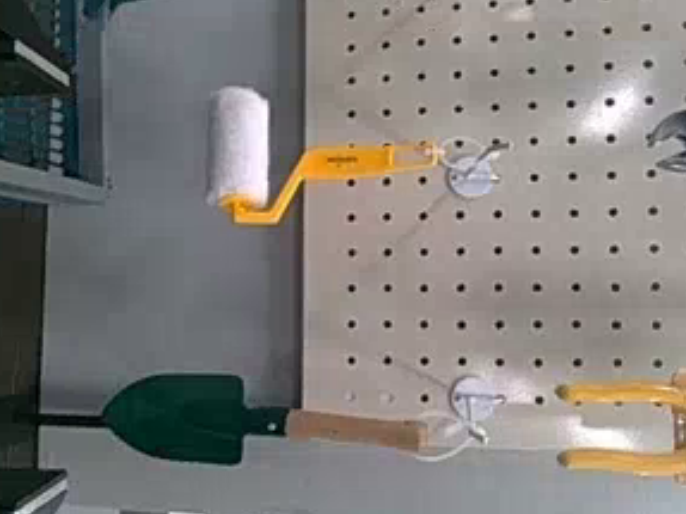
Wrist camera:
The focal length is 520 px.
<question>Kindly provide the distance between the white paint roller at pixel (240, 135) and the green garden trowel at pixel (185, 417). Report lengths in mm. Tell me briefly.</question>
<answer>Looks like 191 mm.</answer>
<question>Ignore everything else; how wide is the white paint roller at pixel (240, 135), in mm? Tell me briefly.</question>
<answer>That'd be about 39 mm.</answer>
